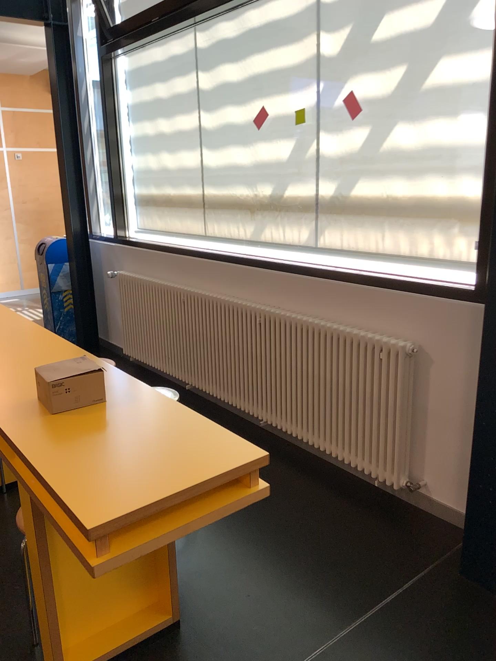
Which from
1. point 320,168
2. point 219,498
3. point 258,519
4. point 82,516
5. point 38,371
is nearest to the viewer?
point 82,516

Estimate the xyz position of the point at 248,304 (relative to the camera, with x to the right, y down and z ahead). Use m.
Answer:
(0.01, -0.12, 3.43)

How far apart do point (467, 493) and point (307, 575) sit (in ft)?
2.48

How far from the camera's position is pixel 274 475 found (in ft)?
9.98

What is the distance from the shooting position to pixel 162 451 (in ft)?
4.83

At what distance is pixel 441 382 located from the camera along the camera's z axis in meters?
2.51

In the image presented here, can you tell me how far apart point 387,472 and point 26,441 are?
6.06 ft

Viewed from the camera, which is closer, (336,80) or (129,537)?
(129,537)

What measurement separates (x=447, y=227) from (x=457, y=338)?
0.59m

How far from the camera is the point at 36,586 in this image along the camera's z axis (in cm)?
173

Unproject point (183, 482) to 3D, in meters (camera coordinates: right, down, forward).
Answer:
(-0.15, 0.38, 1.32)

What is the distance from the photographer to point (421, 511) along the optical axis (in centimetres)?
266

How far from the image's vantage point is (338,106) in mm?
2867

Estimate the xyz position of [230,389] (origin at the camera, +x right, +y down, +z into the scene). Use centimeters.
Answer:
(-12, 45, 375)

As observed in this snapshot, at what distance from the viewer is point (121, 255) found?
4684 millimetres

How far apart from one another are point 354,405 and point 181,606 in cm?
127

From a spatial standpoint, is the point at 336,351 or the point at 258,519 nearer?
the point at 258,519

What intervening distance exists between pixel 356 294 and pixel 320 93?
1094 millimetres

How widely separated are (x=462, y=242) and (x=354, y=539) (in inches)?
57.7

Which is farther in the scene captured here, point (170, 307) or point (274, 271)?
point (170, 307)

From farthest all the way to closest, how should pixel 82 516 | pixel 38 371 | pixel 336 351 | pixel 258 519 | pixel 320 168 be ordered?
pixel 320 168 > pixel 336 351 > pixel 258 519 > pixel 38 371 > pixel 82 516

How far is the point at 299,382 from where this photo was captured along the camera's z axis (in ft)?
10.3

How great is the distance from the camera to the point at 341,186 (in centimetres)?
305
